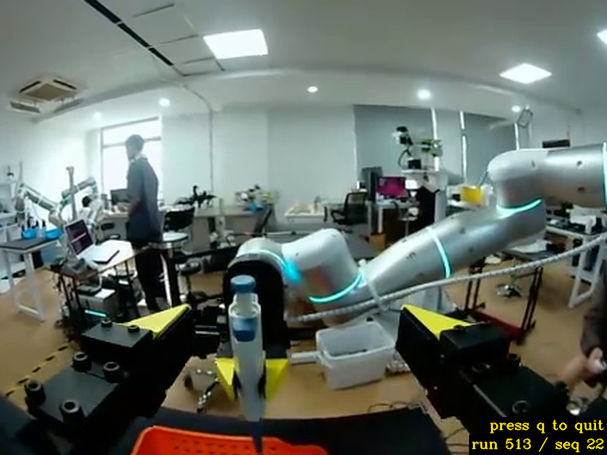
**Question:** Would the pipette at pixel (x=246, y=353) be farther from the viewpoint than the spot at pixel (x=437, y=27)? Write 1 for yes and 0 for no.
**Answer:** 0

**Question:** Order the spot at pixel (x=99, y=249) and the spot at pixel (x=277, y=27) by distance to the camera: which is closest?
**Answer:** the spot at pixel (x=99, y=249)

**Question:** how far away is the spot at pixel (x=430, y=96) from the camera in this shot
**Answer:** 13.3 ft

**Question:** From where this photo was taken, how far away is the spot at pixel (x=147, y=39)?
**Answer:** 6.2 ft

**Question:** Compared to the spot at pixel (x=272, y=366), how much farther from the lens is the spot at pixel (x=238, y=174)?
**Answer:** 14.7 ft

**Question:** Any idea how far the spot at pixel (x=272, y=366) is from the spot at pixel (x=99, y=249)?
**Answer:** 6.8 ft

